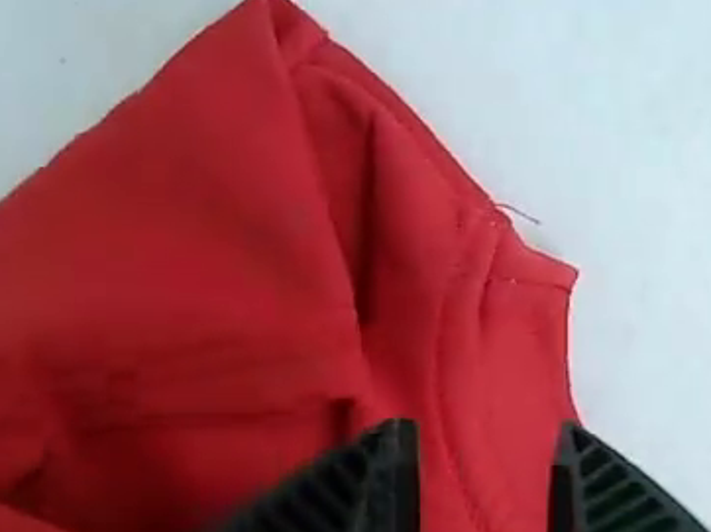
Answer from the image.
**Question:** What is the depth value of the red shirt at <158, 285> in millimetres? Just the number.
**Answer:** 172

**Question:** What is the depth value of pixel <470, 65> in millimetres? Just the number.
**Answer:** 180

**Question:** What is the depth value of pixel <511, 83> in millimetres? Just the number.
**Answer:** 178

